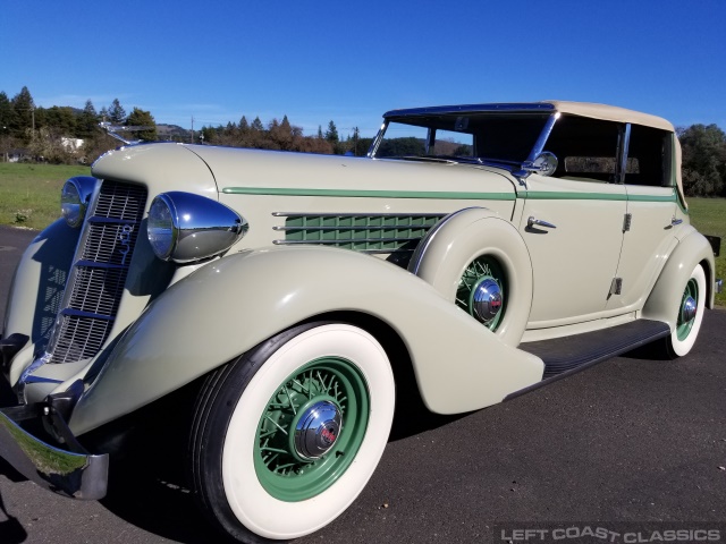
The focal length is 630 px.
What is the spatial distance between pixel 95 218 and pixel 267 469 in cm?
134

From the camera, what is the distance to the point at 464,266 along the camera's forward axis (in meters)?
3.13

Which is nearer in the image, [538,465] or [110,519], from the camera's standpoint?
[110,519]

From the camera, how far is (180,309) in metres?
2.15

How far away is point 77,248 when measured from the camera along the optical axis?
279 centimetres

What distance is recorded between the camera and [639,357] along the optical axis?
4.91 m

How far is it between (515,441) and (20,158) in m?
85.9

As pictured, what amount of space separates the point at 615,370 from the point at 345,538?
294 centimetres

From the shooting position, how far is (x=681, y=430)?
138 inches

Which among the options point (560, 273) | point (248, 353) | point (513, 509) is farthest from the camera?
point (560, 273)

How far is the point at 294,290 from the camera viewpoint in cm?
218

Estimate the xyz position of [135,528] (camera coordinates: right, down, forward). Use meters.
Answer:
(-0.86, 0.97, 2.37)

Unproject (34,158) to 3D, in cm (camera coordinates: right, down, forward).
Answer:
(-3815, -1324, 7294)

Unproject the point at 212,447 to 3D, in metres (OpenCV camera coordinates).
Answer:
(-0.48, 0.56, 2.02)

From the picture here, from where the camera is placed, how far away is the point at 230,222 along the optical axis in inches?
97.4

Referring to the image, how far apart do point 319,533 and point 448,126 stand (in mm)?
3107

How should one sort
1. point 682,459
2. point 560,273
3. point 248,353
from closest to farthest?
1. point 248,353
2. point 682,459
3. point 560,273

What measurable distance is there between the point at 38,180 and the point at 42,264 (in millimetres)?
35589

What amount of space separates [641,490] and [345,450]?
53.5 inches

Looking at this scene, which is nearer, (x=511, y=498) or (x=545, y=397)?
(x=511, y=498)

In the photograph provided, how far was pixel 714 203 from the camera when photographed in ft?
112

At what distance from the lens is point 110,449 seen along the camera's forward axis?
2.18 m

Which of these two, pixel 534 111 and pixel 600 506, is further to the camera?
pixel 534 111
